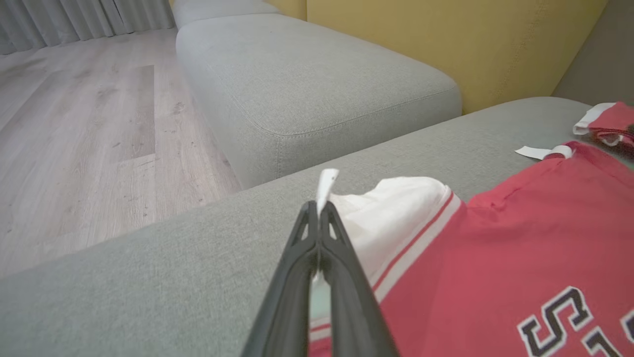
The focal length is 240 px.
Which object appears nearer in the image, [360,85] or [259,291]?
[259,291]

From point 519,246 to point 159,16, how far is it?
11.576ft

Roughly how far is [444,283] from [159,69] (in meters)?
2.053

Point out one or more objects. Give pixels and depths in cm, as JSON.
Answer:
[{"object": "yellow backrest", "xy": [446, 39], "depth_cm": 64.4}, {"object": "wooden floor", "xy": [74, 149], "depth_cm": 94.0}]

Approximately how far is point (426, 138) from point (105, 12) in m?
3.429

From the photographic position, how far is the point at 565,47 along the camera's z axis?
1.783ft

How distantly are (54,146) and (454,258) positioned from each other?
4.754 ft

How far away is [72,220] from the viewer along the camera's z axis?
0.684 m

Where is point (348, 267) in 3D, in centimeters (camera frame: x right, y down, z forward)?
(1.0, 2.3, 7.1)

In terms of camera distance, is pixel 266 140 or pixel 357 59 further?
pixel 357 59

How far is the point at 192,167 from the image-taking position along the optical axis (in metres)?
0.865

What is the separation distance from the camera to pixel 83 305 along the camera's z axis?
0.572 ft

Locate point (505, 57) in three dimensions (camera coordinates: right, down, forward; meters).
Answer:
(0.442, -0.308, 0.545)

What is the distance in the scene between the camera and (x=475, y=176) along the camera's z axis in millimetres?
265

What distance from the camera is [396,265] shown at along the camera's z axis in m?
0.164

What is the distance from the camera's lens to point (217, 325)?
15.9cm

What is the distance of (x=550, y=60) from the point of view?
549mm
